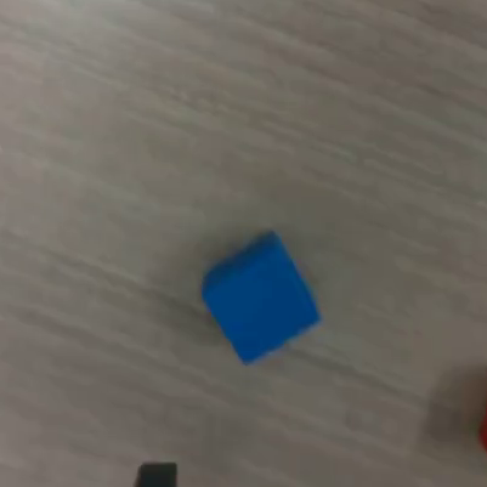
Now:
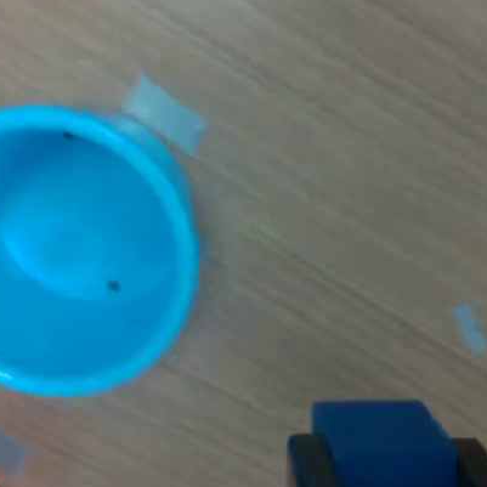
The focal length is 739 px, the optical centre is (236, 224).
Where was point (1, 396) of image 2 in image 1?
out of view
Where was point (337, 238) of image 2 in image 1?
[49, 199]
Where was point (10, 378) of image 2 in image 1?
out of view
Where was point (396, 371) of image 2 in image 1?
[177, 371]
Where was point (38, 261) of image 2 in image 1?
out of view
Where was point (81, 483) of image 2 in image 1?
out of view
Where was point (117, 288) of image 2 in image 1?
out of view
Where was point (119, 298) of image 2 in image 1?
out of view
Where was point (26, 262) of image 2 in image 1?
out of view
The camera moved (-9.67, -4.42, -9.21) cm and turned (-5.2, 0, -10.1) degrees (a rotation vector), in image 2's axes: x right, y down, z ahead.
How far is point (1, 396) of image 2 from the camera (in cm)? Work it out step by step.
Match in image 1: out of view, so can't triangulate
Depth ≈ 34.6 cm
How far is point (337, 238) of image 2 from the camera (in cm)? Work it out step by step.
Match in image 1: (49, 199)
Lens distortion: small
Corrected for the turn = (49, 199) rotated by (5.2, 0, 10.1) degrees = (61, 99)
Disparity in x = 61 - 337 = -276 px
Pixels from centre = 61 - 236 = -175 px
Depth = (focal length × move right - pixels from centre × move ahead) / disparity = (739 × (-9.67) - (-175) × (-9.21)) / (-276) = (-7146.13 - 1611.75) / (-276) = -8757.88 / (-276) = 31.7 cm
